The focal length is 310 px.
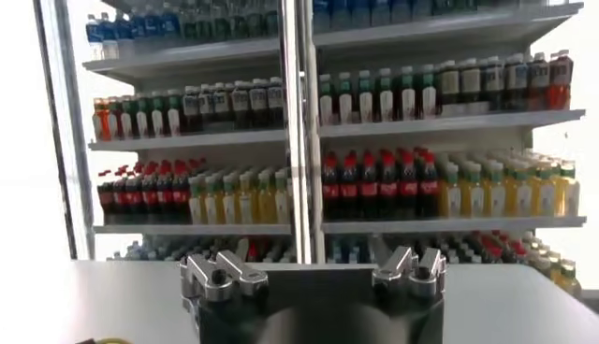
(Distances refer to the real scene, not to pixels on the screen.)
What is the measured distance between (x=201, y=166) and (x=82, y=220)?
1252 millimetres

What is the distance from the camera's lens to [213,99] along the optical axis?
4.055 ft

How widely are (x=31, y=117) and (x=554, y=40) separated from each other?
2.966 m

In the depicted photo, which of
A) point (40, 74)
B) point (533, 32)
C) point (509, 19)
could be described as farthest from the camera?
point (40, 74)

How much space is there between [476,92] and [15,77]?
272.2 centimetres

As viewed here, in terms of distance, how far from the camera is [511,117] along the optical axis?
3.365 ft

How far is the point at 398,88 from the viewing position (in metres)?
1.128

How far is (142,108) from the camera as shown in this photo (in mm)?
1290

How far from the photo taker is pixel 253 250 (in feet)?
4.147

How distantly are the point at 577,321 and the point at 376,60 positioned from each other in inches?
46.15

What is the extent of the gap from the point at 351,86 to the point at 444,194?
51.4 cm

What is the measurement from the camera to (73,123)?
2.011m

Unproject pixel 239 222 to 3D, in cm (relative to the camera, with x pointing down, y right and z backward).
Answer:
(18.5, -25.5, -124.3)

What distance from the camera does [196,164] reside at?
1.402 m

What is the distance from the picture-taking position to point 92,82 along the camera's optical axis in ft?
6.470

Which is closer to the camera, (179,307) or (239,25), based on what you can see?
(179,307)

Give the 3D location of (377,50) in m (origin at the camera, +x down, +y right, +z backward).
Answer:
(-0.499, 0.296, -1.226)

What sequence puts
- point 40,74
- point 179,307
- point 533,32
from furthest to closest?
point 40,74 → point 533,32 → point 179,307

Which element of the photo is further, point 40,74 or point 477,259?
point 40,74

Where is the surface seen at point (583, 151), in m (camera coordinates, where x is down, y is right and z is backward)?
(-0.085, 0.999, -1.096)

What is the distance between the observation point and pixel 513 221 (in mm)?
1030

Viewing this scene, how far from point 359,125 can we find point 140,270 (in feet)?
2.639
